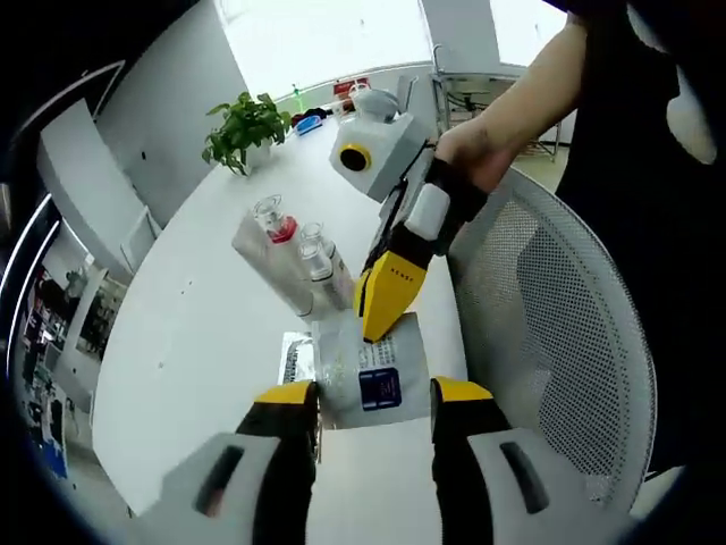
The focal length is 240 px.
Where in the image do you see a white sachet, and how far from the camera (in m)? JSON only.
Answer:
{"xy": [361, 363], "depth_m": 0.128}

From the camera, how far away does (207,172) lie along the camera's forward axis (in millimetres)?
2241

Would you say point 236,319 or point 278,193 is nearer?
point 236,319

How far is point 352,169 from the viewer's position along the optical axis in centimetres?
18.7

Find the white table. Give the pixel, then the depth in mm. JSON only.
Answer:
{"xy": [182, 329], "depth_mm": 409}

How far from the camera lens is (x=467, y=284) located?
0.330m

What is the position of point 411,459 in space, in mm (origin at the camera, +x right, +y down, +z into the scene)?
(48, 209, 203)

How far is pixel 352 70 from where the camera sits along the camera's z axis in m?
1.657

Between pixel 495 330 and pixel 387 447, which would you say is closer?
pixel 387 447

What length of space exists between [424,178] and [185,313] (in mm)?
572

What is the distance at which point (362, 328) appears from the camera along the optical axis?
0.461 ft

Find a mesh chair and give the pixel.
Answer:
(545, 329)

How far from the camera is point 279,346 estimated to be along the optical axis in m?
0.334

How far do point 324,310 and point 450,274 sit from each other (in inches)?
7.94

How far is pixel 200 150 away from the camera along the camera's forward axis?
6.592ft

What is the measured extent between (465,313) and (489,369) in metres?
0.090

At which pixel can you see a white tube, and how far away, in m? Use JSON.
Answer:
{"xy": [267, 263], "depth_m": 0.238}

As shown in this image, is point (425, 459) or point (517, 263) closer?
point (425, 459)

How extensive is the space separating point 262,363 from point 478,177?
368 mm

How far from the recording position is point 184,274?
0.539m

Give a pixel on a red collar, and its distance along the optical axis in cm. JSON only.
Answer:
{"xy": [283, 233], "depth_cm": 28.3}

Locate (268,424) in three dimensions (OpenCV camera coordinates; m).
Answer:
(-0.034, 0.052, 0.065)

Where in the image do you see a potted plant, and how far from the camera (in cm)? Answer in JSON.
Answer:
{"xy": [238, 125], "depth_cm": 66.5}
